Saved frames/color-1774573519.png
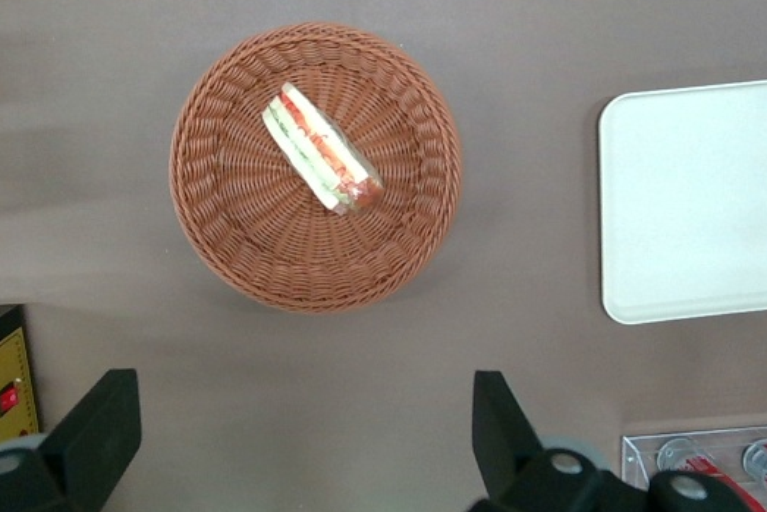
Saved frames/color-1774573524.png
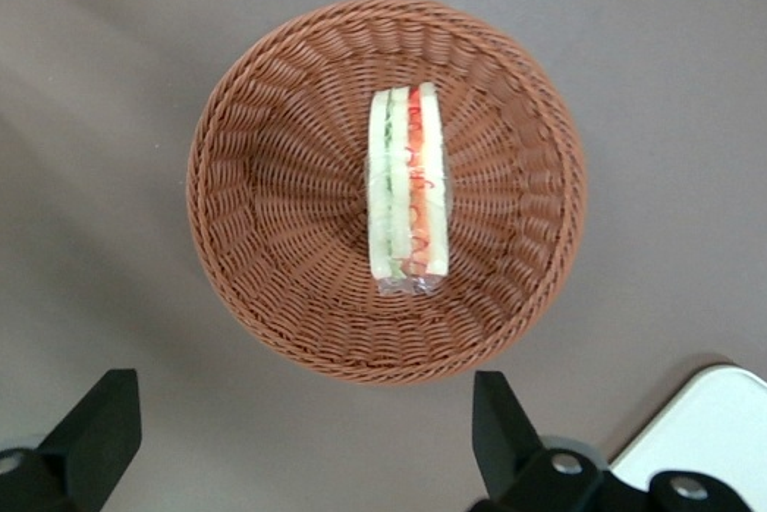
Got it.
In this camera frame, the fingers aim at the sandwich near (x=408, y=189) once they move up.
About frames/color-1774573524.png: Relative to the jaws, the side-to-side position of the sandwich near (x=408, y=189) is five centimetres to the right.
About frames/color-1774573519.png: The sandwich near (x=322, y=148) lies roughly thirty-seven centimetres from the fingertips.
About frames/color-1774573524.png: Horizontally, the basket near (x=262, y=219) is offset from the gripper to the left.
